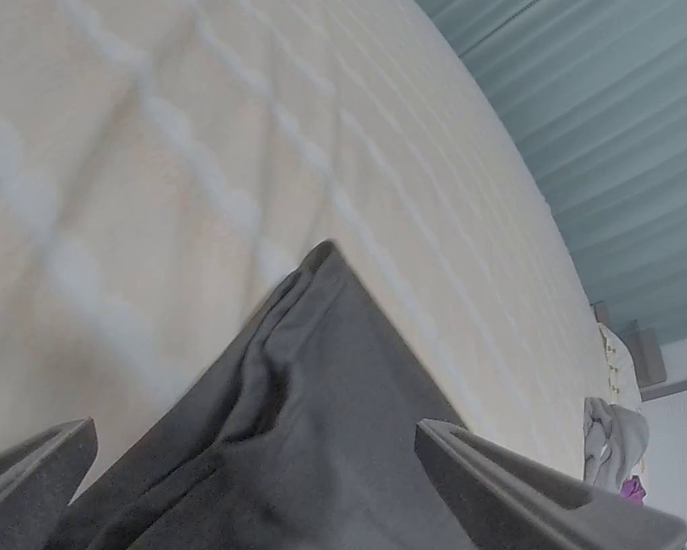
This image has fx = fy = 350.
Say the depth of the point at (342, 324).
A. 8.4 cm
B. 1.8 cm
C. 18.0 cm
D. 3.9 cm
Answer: C.
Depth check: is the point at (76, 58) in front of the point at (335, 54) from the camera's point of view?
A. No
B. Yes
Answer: B.
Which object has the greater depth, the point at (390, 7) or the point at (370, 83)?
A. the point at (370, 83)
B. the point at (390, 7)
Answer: B.
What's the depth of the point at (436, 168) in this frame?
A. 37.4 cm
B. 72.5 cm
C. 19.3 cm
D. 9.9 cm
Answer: A.
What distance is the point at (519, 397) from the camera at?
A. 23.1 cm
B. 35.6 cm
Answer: B.
